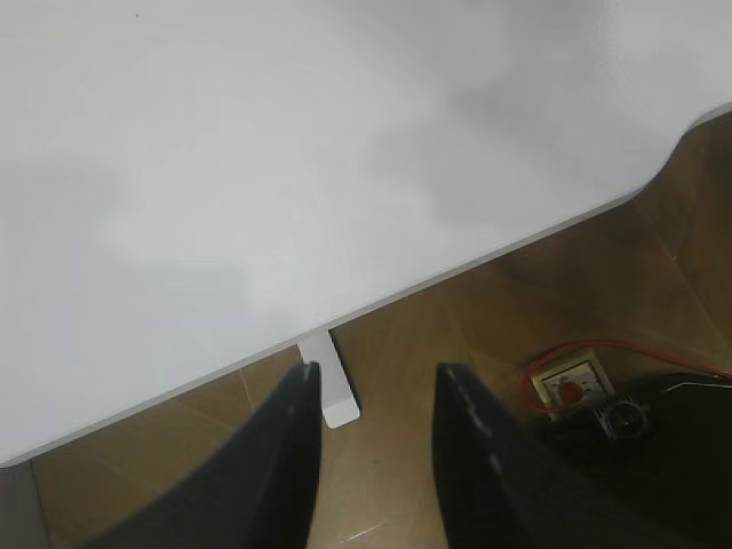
Q1. The spot at <61, 153> or the small white bracket at <332, 395>, which one's closer? Use a full sentence.
A1. The nearer to the camera, of the small white bracket at <332, 395> and the spot at <61, 153>, is the spot at <61, 153>.

Q2. Give me the range from the camera to the spot at <501, 262>. Roughly is fine. Use a full sentence.
A2. The photo places the spot at <501, 262> at a depth of 104 centimeters.

Q3. What's the z-distance of the spot at <191, 220> from the camera? Roughly is fine. Use a full sentence.
A3. Looking through the camera, the spot at <191, 220> is about 33 centimeters away.

Q4. What's the distance between the spot at <588, 231> and the small white bracket at <332, 395>? Roughly is fine. Use a full sentence.
A4. From the spot at <588, 231> to the small white bracket at <332, 395> it is 55 centimeters.

